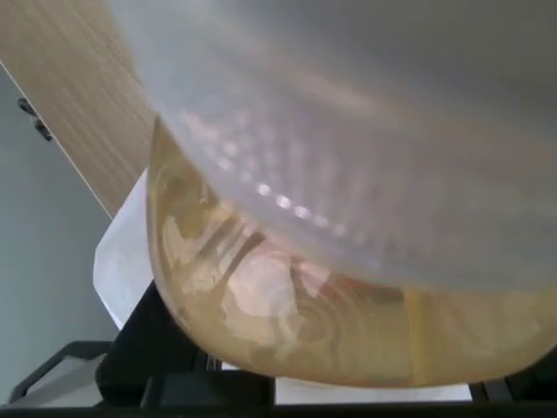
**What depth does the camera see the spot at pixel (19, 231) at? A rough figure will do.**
About 1.07 meters

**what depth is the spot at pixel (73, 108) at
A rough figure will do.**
About 0.29 meters

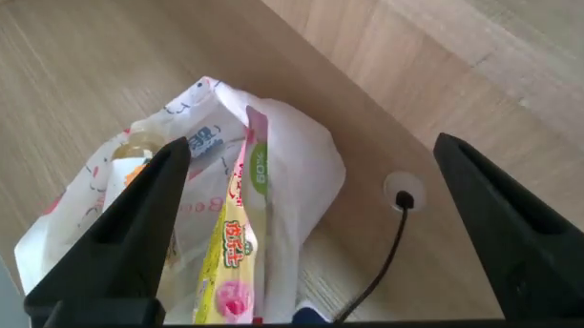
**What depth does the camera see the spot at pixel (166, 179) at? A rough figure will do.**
About 0.10 meters

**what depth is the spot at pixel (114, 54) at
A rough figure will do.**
About 0.44 meters

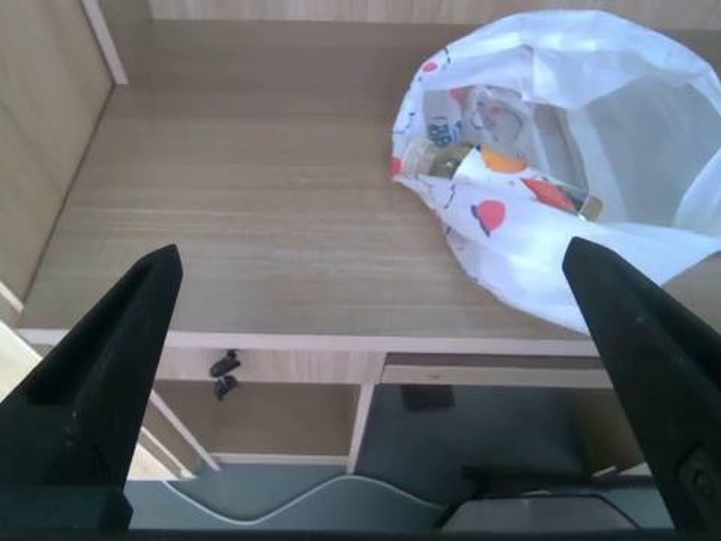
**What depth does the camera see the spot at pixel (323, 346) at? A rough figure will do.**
About 0.41 meters

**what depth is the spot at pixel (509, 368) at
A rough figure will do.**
About 0.51 meters

